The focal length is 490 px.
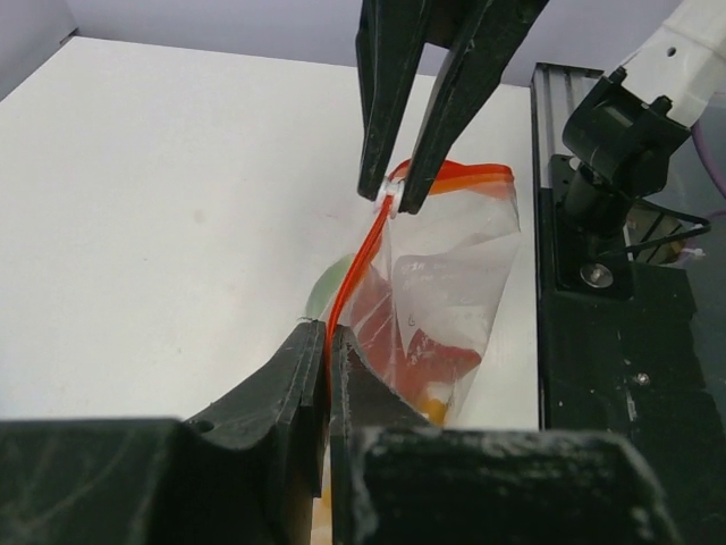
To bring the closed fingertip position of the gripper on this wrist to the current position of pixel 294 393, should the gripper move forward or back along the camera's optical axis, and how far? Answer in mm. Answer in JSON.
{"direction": "back", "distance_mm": 60}

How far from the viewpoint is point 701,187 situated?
57.2cm

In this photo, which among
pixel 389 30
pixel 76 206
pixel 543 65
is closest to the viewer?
pixel 389 30

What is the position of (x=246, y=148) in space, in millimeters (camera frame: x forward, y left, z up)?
(592, 142, 150)

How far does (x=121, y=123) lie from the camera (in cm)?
61.6

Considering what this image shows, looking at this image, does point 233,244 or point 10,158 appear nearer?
point 233,244

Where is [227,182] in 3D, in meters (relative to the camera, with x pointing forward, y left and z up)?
(0.553, 0.154, 0.102)

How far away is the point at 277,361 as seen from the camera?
107 mm

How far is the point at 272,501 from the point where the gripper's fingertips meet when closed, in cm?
9.5

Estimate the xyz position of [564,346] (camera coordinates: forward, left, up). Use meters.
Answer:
(0.435, -0.175, -0.065)

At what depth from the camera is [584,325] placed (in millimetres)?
450

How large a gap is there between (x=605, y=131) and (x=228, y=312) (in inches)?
14.31

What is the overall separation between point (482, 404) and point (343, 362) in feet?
1.05

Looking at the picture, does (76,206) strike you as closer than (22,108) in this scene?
Yes

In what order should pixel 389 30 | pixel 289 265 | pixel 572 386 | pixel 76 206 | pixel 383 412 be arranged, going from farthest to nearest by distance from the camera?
pixel 76 206
pixel 289 265
pixel 572 386
pixel 389 30
pixel 383 412

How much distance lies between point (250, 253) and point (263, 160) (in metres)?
0.14

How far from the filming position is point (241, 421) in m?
0.07

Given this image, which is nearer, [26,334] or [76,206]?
[26,334]

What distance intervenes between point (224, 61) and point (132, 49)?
0.15 metres

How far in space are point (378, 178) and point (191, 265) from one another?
1.106ft

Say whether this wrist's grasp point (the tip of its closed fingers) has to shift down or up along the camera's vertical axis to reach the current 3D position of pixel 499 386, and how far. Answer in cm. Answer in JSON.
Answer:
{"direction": "down", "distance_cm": 7.6}

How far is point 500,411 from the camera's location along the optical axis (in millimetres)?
396

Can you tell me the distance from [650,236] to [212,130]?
20.30 inches

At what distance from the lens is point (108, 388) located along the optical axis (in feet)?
1.29

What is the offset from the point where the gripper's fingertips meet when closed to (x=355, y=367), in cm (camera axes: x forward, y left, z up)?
(-4.5, -0.9, -0.2)

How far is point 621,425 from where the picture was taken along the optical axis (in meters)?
0.39

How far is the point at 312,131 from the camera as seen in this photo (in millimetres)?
615
